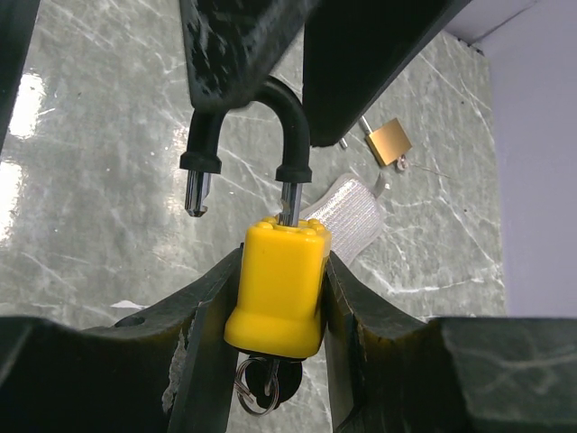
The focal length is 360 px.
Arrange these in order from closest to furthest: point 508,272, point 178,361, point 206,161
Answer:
point 178,361 < point 206,161 < point 508,272

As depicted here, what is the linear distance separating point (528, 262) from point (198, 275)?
1.764 feet

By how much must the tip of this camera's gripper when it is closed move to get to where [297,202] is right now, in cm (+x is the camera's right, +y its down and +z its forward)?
(0.6, -2.2, -4.6)

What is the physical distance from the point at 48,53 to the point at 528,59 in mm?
730

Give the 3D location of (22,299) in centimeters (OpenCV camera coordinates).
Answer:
(-22.2, 7.0, 28.6)

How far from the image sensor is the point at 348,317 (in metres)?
0.08

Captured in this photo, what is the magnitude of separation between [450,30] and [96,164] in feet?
2.23

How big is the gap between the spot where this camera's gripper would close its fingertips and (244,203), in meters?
0.25

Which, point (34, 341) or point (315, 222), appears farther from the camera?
point (315, 222)

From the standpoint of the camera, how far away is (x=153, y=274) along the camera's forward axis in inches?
13.28

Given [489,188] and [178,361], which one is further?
[489,188]

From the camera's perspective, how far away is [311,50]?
125mm

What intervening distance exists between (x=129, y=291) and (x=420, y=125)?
47.8 cm

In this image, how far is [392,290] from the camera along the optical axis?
480 millimetres

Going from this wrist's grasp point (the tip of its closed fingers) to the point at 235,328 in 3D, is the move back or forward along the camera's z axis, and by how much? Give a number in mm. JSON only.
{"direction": "back", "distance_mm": 52}

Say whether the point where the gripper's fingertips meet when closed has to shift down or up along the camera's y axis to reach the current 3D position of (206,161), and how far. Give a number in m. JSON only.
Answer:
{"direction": "up", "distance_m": 0.033}

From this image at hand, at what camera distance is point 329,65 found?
122 millimetres

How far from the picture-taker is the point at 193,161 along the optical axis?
0.09 m

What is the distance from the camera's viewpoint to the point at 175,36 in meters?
0.39

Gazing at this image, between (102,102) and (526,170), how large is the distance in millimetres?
648

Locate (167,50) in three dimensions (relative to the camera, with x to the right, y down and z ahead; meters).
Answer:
(-0.138, -0.177, 0.381)

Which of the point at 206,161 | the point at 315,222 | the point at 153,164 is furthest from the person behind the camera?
the point at 153,164

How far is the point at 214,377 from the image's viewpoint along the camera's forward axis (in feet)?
0.30

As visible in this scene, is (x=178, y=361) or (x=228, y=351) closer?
(x=178, y=361)

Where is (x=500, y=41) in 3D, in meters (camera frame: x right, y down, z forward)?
(0.400, -0.337, 0.682)

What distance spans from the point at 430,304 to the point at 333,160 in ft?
0.83

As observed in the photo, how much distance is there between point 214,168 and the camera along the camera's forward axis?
0.10 metres
